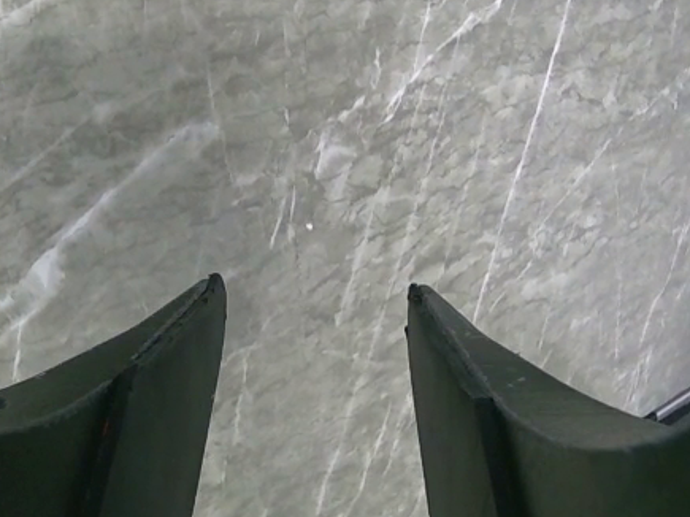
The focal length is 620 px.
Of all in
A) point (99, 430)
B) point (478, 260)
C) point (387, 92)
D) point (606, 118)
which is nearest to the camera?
point (99, 430)

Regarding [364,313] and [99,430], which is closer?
[99,430]

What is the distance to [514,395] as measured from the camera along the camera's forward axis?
0.276ft

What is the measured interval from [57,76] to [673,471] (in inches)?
9.45

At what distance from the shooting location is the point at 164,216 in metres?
0.27

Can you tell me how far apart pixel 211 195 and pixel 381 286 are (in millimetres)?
115

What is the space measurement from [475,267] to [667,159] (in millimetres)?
213

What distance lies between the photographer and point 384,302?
0.35 metres

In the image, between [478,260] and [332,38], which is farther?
[478,260]

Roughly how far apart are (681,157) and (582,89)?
149 mm

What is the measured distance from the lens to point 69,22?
22.2 cm

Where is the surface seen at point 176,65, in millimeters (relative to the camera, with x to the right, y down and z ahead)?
(-69, -79, 249)

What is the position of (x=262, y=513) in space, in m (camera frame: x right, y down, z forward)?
(-0.045, 0.137, 0.342)

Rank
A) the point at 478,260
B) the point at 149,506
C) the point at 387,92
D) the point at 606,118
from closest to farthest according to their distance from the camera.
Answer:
the point at 149,506, the point at 387,92, the point at 478,260, the point at 606,118

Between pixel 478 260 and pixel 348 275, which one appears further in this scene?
pixel 478 260

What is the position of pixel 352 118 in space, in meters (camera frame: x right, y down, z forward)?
(0.004, -0.070, 0.305)

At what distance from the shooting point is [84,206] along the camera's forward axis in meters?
0.24

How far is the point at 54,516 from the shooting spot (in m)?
0.07

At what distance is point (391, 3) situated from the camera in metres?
0.30

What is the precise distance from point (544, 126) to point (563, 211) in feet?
0.22

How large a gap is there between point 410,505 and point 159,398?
348 mm

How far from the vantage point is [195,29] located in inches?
9.82

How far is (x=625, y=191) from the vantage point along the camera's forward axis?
459mm
